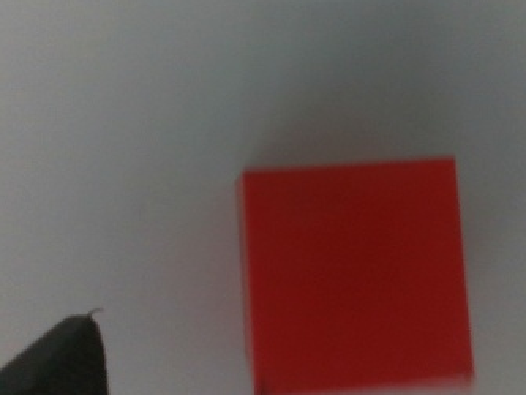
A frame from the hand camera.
**Question:** how far do I still have to push forward to be even with the red cube located at (353,280)
(a) 7.9 cm
(b) 4.5 cm
(c) 1.5 cm
(d) 2.6 cm
**Answer:** (b)

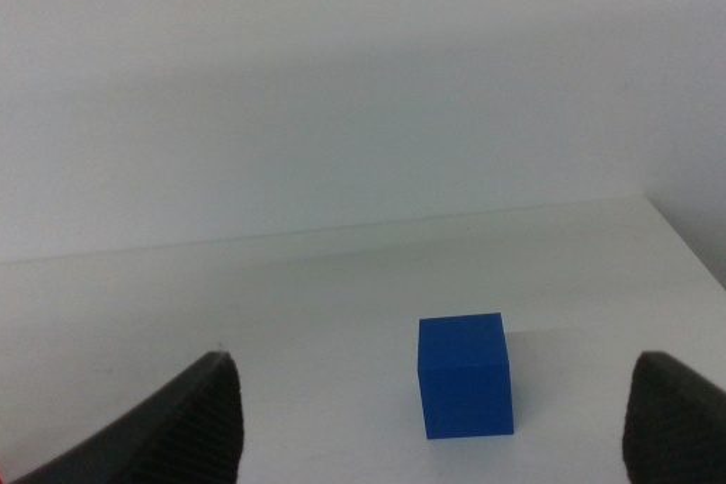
**Question:** how far do I still have to push forward to be even with the blue cube located at (463,376)
(a) 19.3 cm
(b) 30.7 cm
(c) 48.9 cm
**Answer:** (a)

